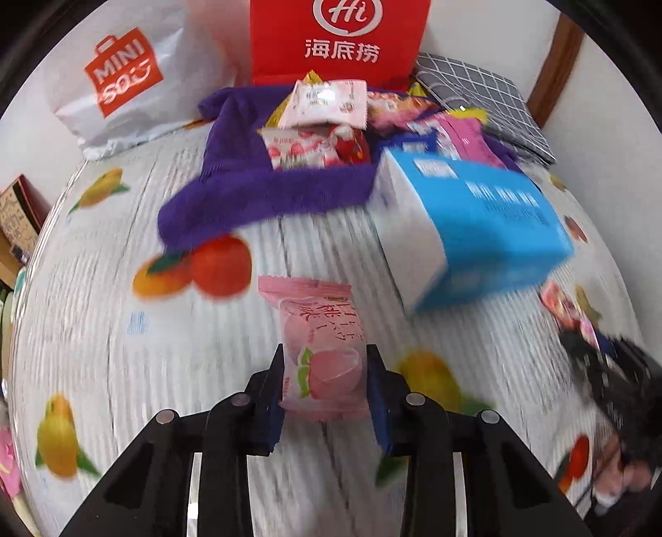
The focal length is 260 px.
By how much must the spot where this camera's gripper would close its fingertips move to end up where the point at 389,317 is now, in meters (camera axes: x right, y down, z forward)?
(0.038, -0.017, 0.016)

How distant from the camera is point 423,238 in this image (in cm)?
11.8

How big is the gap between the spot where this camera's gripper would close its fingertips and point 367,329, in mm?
28

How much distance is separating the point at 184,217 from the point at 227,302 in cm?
6.5

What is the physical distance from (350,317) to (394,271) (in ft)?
0.202

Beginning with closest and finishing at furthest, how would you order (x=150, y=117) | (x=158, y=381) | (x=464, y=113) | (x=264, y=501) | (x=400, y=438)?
(x=400, y=438)
(x=264, y=501)
(x=158, y=381)
(x=464, y=113)
(x=150, y=117)

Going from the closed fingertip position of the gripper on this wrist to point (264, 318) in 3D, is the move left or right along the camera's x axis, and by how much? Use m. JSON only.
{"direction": "left", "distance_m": 0.034}

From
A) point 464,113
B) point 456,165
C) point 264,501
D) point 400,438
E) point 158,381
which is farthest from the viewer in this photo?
point 464,113

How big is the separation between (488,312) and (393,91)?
1.073ft

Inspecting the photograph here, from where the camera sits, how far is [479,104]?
0.893 ft

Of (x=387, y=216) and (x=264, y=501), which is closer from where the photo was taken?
(x=264, y=501)

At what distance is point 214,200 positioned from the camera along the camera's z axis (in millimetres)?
144

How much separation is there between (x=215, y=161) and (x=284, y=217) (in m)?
0.066

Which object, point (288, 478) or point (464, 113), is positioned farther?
point (464, 113)

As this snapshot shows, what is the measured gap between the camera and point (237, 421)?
6.3 cm

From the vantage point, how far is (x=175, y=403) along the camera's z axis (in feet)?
0.353

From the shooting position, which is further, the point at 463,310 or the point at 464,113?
the point at 464,113

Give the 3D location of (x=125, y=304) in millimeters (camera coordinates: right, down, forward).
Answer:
(-131, 11, 128)

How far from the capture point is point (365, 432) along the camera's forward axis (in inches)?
4.43

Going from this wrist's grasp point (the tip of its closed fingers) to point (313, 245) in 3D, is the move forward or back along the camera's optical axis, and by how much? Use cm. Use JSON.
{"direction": "forward", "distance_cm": 3.6}

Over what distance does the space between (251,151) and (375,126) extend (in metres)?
0.125

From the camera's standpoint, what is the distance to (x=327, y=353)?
0.095m

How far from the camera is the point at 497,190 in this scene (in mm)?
130

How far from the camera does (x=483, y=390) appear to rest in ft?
0.418

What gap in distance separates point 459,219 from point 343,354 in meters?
0.086

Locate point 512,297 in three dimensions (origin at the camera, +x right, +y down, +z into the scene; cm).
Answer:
(15.0, 0.8, 16.4)

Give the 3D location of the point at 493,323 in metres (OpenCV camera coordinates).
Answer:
(0.120, 0.026, 0.152)
